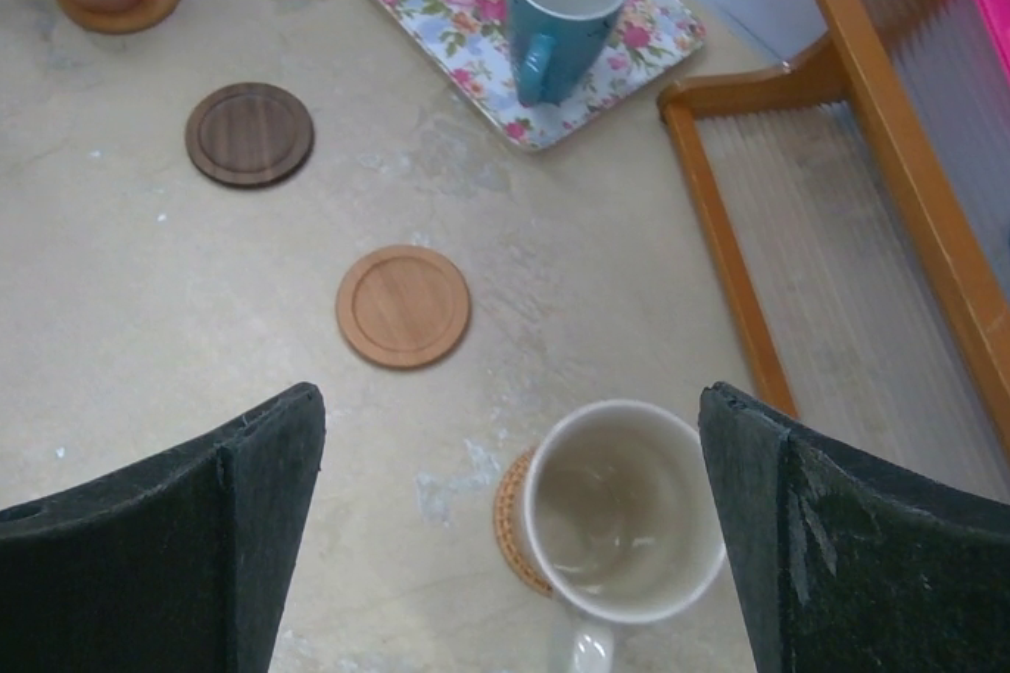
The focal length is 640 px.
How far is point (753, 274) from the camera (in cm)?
48.2
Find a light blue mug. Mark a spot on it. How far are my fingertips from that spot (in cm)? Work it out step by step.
Where the fingertips would meet: pixel (511, 395), depth: about 15.0 cm
Light blue mug: pixel (546, 68), depth: about 41.9 cm
Forward = object depth - fingertip depth = 41.9 - 15.0 = 26.9 cm
Right of the fingertips: about 2.0 cm
Down from the fingertips: about -18.7 cm
Straight-line distance = sqrt(forward^2 + right^2 + down^2) = sqrt(26.9^2 + 2.0^2 + (-18.7)^2) = 32.8 cm
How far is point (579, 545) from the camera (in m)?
0.40
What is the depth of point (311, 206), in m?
0.46
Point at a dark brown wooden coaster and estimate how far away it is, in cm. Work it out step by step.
Location: (248, 127)
Opposite edges: (186, 134), (312, 134)
Span in the image = 312 - 186 = 126 px
True span: about 8.9 cm
Distance = focal length * true span / span in the image = 640 * 8.9 / 126 = 45.2 cm
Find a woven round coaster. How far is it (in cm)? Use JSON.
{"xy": [499, 522], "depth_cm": 40.0}
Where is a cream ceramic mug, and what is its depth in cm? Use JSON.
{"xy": [617, 519], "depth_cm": 39.4}
